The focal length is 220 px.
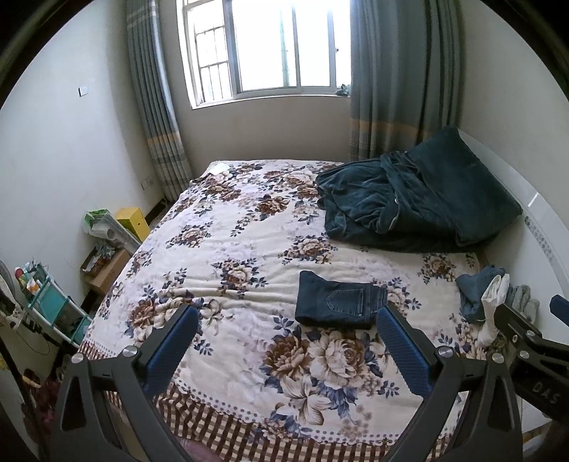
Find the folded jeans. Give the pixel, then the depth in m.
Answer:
(340, 303), 0.775 m

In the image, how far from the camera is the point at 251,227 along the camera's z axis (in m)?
1.16

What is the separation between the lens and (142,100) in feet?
5.12

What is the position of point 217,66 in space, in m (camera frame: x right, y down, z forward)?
(-0.711, -1.844, 1.641)

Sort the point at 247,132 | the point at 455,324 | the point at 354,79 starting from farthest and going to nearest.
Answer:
1. the point at 247,132
2. the point at 354,79
3. the point at 455,324

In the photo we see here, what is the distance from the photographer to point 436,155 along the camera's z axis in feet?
3.33

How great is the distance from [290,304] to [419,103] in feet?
5.92

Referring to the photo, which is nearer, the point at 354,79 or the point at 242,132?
the point at 354,79

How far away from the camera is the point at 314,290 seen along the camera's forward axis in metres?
0.83

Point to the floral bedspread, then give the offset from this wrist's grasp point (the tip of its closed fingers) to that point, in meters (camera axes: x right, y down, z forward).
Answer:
(228,249), offset (-0.284, 0.006, 0.926)

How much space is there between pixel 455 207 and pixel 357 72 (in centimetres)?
124.8

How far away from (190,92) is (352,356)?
254.2 centimetres

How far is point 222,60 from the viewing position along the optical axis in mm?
1592

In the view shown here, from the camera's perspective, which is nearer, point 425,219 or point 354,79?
point 425,219

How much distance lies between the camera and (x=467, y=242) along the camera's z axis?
81.5 cm

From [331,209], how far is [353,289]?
510mm

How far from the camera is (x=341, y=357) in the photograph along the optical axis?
0.65m

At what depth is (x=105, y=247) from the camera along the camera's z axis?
1.40m

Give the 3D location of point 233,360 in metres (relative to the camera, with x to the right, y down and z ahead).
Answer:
(-0.180, 0.416, 0.655)
